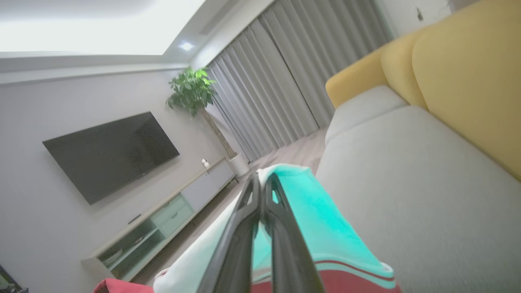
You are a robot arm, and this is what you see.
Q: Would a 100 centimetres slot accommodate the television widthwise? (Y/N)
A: Y.
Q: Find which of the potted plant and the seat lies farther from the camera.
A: The potted plant.
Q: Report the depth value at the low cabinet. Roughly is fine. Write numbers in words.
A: Two hundred thirteen centimetres.
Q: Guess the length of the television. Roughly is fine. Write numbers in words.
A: One hundred twenty-three centimetres.
